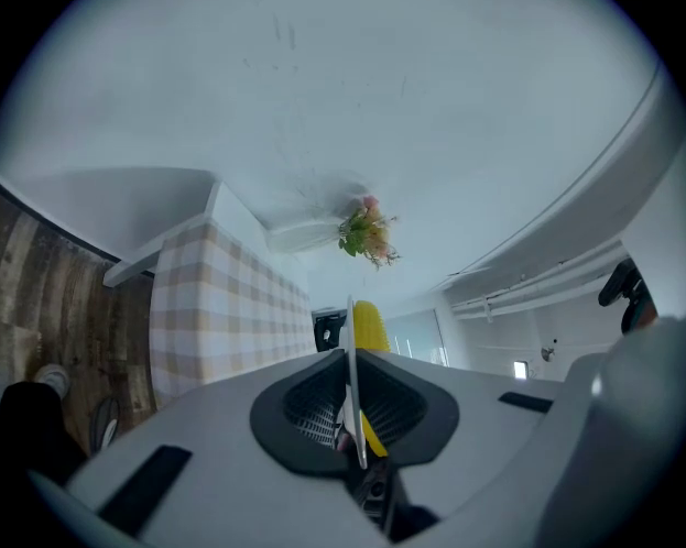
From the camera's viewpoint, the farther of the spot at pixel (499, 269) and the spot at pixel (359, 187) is the spot at pixel (499, 269).
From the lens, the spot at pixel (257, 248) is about 38.6 cm away.
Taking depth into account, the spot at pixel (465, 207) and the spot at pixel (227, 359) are 82.0 cm apart.
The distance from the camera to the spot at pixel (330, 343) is 217.8 cm.
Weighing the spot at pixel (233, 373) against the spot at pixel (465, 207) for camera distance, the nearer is the spot at pixel (233, 373).
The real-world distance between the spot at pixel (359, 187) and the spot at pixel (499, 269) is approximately 223.7 cm.
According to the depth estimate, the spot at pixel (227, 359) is 21.0 cm from the camera.
